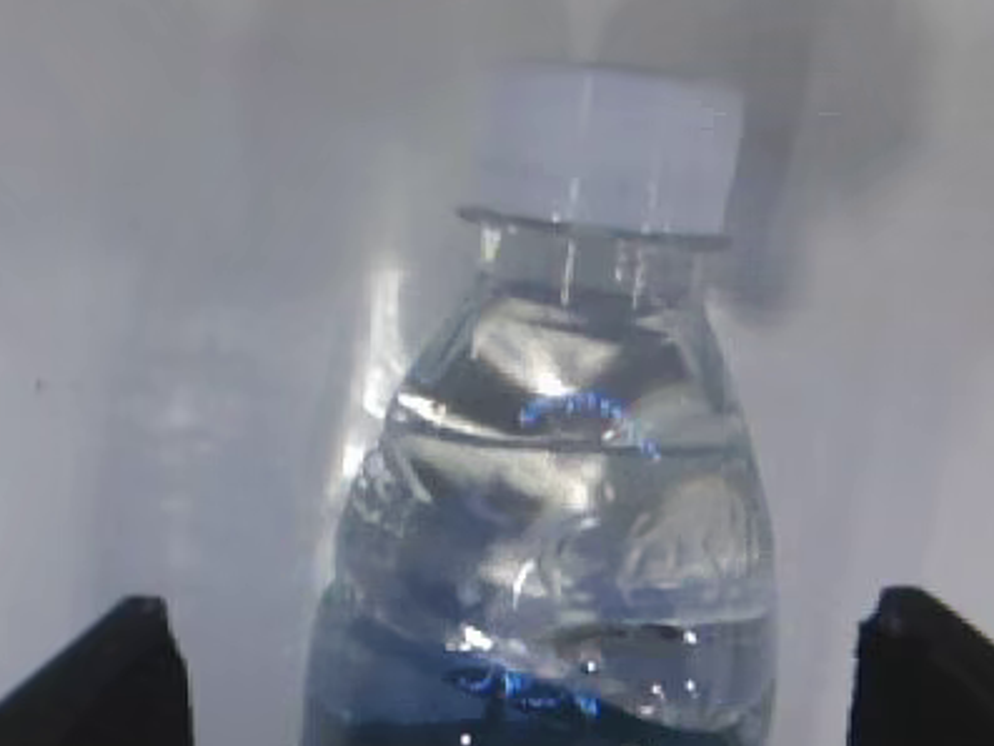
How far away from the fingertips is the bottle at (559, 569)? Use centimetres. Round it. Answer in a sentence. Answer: The distance from the fingertips to the bottle at (559, 569) is 2 centimetres.
